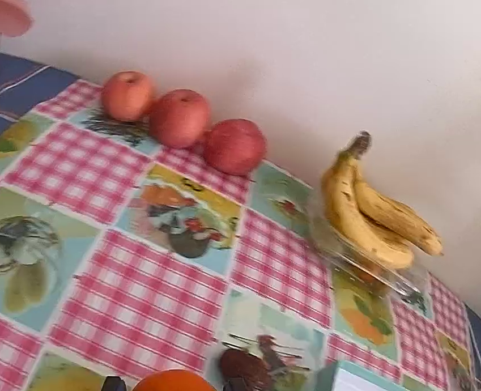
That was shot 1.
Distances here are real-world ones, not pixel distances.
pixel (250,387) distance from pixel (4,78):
50.3 centimeters.
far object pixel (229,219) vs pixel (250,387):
Pixel (229,219).
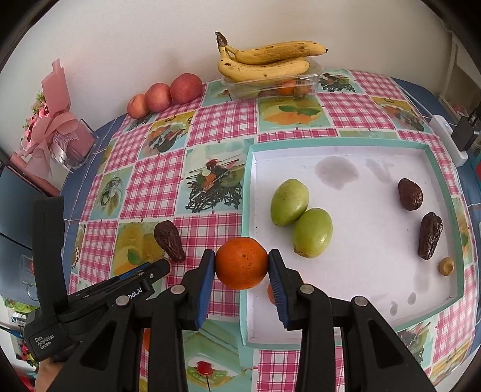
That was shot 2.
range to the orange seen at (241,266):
10.3 centimeters.
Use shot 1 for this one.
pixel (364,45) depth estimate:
41.5 centimeters.
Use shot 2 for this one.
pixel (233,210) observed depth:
22.6 centimeters.
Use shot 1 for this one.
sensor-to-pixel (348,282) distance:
41.1 centimeters.
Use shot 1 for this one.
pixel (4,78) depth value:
40.4 centimeters.
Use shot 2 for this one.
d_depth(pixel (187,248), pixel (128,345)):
17.6 centimeters.
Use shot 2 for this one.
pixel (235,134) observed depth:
27.3 centimeters.
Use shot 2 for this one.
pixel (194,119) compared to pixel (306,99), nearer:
Pixel (306,99).
